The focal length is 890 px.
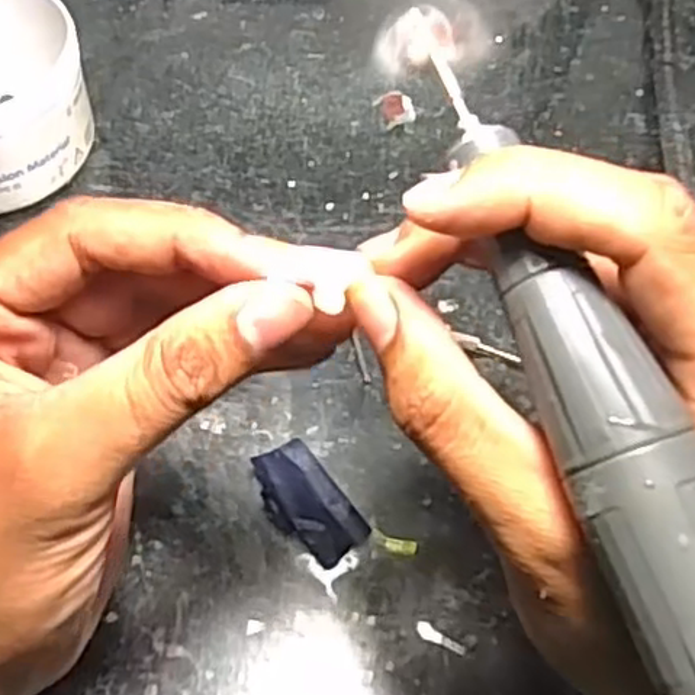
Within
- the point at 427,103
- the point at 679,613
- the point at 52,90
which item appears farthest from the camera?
the point at 427,103

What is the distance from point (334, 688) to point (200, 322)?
14.8cm

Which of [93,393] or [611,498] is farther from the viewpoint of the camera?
[93,393]

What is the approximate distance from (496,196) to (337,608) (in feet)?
0.571

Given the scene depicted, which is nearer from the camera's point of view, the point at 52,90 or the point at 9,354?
the point at 9,354

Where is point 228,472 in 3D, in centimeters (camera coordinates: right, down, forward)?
(-4.3, 4.3, 31.9)

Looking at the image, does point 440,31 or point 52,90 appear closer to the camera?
point 440,31

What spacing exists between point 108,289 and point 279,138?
0.695 ft

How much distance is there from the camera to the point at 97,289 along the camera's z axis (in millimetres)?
213

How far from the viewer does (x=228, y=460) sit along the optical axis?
322 millimetres

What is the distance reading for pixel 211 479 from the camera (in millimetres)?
317

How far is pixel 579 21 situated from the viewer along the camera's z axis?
1.512 ft

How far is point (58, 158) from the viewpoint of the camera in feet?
1.209

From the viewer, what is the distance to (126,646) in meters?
0.288

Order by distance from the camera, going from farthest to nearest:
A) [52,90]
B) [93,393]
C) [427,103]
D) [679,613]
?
[427,103]
[52,90]
[93,393]
[679,613]

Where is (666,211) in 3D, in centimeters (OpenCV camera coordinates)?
(5.7, -2.5, 16.4)

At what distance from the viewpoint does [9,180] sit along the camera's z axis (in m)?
0.358

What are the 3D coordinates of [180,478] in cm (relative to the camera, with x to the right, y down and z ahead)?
(-5.9, 4.5, 31.6)

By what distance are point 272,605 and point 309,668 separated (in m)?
0.022

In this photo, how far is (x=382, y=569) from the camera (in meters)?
0.306

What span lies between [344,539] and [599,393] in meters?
0.159

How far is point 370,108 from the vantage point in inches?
16.46

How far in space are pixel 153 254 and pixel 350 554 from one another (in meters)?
0.148
